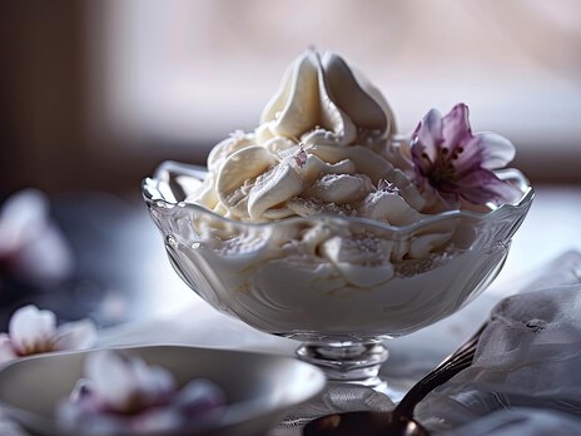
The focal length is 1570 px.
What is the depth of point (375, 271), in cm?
45.5
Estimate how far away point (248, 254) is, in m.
0.458
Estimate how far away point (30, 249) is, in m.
0.671
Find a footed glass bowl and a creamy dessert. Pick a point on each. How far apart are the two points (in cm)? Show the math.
Footed glass bowl: at (334, 271), depth ≈ 45.6 cm
Creamy dessert: at (347, 212), depth ≈ 47.4 cm
Difference across the image ≈ 1.8 cm
Depth difference = 47.4 − 45.6 = 1.8 cm
Distance = √(difference across the image² + depth difference²) = √(1.8² + 1.8²) = 2.5 cm
